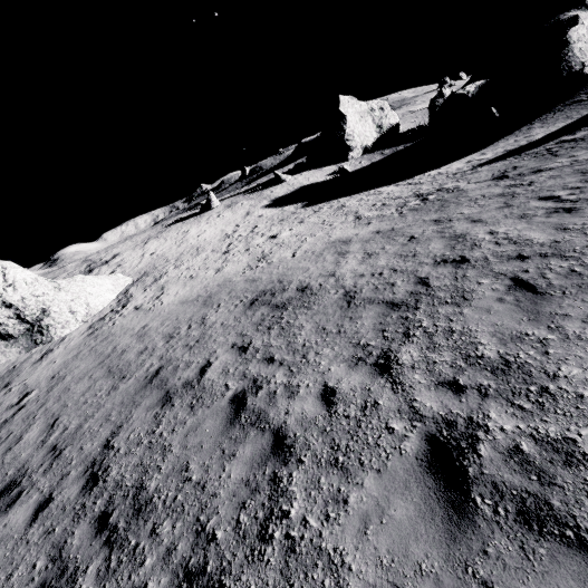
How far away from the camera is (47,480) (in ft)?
24.5

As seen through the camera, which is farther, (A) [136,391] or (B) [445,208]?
(B) [445,208]

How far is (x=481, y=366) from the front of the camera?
5.29 metres

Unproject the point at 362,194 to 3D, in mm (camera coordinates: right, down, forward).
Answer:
(5422, -7988, 28637)

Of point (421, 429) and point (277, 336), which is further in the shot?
point (277, 336)

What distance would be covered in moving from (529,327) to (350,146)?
4318cm

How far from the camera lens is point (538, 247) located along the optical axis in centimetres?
776

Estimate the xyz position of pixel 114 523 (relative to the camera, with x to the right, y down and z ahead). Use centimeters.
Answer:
(-281, 359, 557)

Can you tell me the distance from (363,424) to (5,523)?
711cm

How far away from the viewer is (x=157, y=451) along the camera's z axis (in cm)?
678

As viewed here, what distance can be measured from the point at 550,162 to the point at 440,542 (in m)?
16.3

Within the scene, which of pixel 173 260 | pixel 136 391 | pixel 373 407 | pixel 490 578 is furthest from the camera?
pixel 173 260

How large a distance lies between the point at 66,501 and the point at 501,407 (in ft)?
24.6

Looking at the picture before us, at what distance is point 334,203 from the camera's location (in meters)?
28.3

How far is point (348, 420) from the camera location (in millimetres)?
5418

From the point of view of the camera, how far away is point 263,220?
2937cm

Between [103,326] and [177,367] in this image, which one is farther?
[103,326]

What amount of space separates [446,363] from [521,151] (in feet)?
69.2

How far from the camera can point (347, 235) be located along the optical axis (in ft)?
53.6

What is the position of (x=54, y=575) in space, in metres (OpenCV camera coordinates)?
(-3.48, 4.07, 5.16)

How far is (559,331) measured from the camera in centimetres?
525

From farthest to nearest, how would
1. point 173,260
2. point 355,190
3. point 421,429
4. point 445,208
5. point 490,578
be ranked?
point 355,190 > point 173,260 > point 445,208 > point 421,429 > point 490,578

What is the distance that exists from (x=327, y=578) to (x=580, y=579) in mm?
2134
